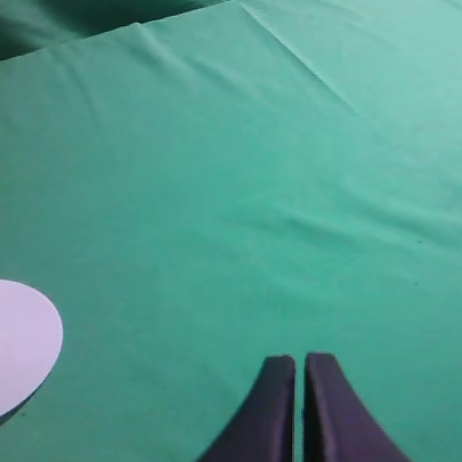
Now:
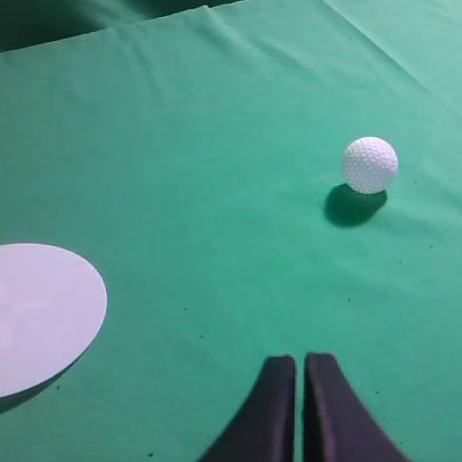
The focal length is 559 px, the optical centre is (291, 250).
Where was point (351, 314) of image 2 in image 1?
[286, 325]
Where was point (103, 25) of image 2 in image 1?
[36, 46]
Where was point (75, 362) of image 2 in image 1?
[38, 389]
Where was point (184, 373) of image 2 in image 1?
[139, 391]
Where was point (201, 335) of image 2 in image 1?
[152, 355]
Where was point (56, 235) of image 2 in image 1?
[8, 268]
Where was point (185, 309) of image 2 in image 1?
[136, 332]
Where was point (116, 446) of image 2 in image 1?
out of view
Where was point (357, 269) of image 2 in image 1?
[290, 284]
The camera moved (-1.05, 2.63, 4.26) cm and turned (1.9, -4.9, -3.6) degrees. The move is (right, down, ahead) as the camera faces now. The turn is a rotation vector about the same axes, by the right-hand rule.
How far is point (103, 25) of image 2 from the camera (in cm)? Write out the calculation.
In image 1: (36, 46)
Lens distortion: small
Corrected for the turn = (36, 46) rotated by (-1.9, 4.9, 3.6) degrees = (106, 60)
Shift in y = 60 - 25 = 35 px
Pixels from centre = 60 - 250 = -190 px
Depth = (focal length × move down - pixels from centre × move ahead) / shift = (559 × 2.63 - (-190) × 4.26) / 35 = (1470.17 - (-809.4)) / 35 = 2279.57 / 35 = 65.1 cm
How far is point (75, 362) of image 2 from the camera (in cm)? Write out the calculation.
In image 1: (38, 389)
Lens distortion: small
Corrected for the turn = (38, 389) rotated by (-1.9, 4.9, 3.6) degrees = (83, 389)
Shift in y = 389 - 362 = 27 px
Pixels from centre = 389 - 250 = 139 px
Depth = (focal length × move down - pixels from centre × move ahead) / shift = (559 × 2.63 - 139 × 4.26) / 27 = (1470.17 - 592.14) / 27 = 878.03 / 27 = 32.5 cm
